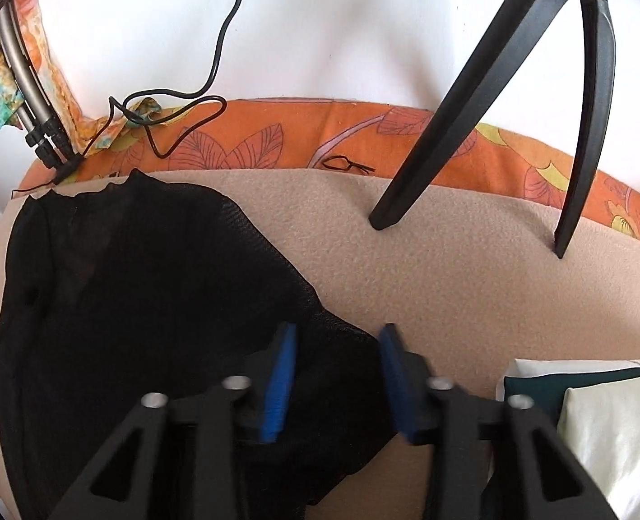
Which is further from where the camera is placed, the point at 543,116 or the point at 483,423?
the point at 543,116

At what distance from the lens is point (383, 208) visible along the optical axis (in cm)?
13.9

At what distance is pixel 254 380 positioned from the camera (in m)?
0.079

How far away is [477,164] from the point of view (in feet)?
0.549

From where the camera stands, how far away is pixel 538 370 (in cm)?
7.8

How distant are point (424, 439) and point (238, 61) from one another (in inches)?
10.37

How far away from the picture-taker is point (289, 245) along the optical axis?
144 millimetres

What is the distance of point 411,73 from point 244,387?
8.91 inches

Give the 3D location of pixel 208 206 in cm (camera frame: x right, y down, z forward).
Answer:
(-6.6, -3.1, 15.1)

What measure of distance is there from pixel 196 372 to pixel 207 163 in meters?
0.141

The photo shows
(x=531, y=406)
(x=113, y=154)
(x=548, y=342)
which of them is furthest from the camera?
(x=113, y=154)

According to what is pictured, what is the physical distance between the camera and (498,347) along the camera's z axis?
0.368 ft

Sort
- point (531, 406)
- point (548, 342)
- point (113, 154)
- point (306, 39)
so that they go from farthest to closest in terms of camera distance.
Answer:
1. point (113, 154)
2. point (306, 39)
3. point (548, 342)
4. point (531, 406)

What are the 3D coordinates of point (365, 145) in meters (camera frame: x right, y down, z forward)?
(0.031, -0.079, 0.178)

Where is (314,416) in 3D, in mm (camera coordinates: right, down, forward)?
(-3, 65, 103)

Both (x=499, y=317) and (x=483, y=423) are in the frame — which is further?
(x=499, y=317)

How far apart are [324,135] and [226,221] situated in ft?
0.311

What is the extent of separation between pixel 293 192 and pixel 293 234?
29 millimetres

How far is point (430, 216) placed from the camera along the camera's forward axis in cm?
14.8

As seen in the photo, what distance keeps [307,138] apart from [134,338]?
0.555 feet

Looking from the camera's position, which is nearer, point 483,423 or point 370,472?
point 483,423

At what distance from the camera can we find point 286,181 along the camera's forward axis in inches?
6.45

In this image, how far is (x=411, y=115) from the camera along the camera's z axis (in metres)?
0.193
